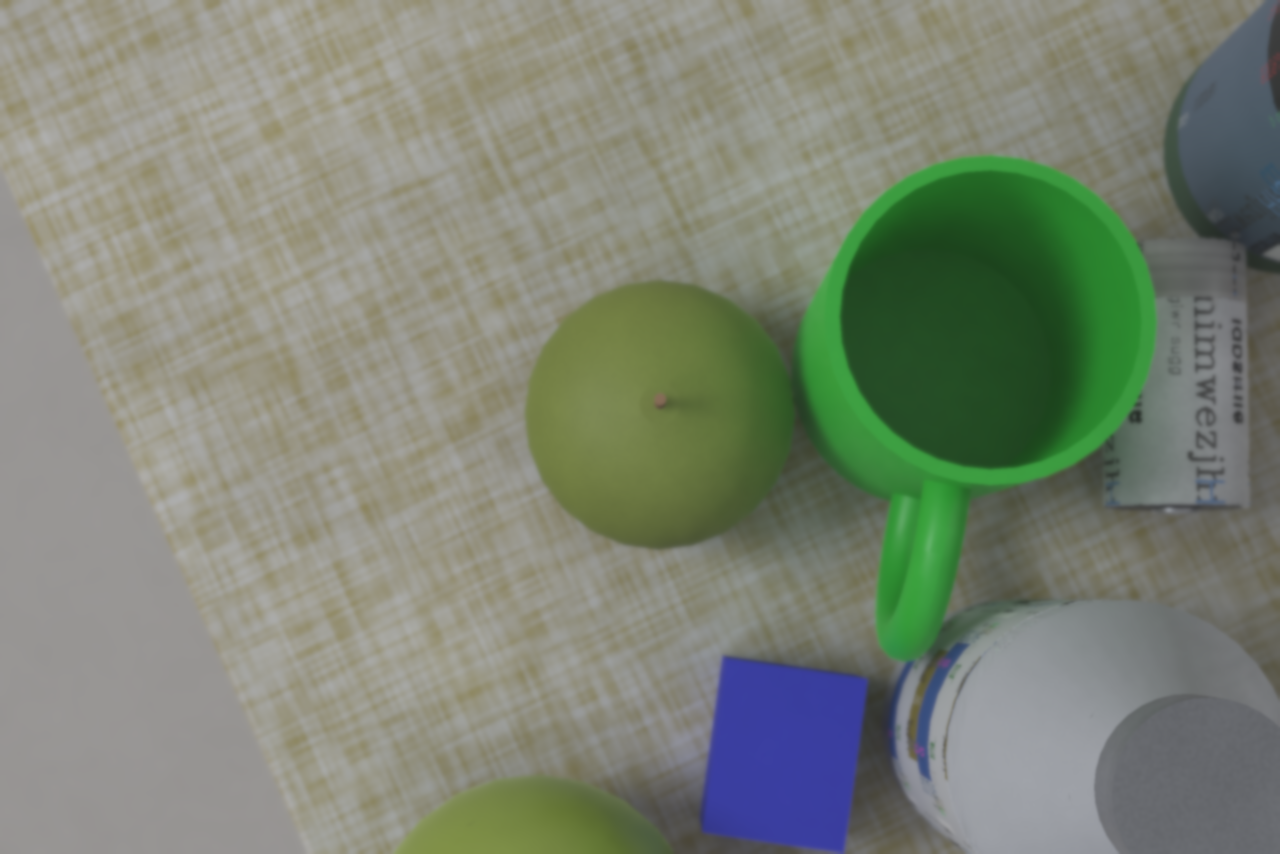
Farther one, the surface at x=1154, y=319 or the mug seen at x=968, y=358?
the mug seen at x=968, y=358
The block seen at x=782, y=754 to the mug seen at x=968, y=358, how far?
roughly 10.7cm
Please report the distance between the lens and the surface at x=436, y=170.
roughly 51.4cm
